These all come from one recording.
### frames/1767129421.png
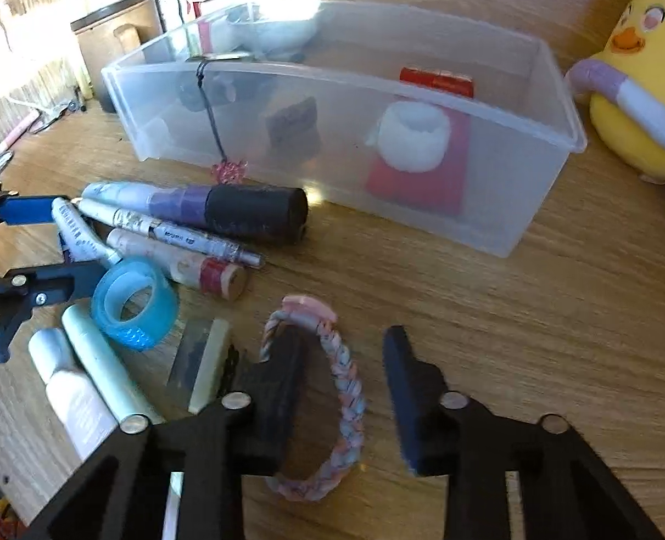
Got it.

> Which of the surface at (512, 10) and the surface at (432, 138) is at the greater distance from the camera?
The surface at (512, 10).
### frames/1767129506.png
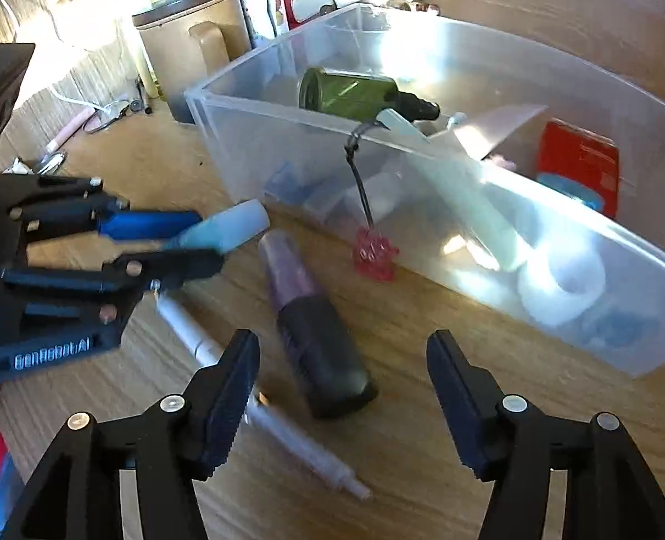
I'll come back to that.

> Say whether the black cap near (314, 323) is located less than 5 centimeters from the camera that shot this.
Nope.
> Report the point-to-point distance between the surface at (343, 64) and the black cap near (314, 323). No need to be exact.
About 20 centimeters.
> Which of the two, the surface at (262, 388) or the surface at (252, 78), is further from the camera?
The surface at (252, 78).
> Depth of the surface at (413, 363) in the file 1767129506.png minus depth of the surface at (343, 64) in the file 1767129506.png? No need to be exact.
About -9 centimeters.
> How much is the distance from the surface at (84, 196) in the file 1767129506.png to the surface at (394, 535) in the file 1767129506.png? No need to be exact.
About 22 centimeters.
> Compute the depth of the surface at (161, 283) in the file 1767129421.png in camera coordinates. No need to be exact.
About 13 centimeters.
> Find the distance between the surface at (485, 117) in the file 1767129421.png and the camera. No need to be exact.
About 10 centimeters.
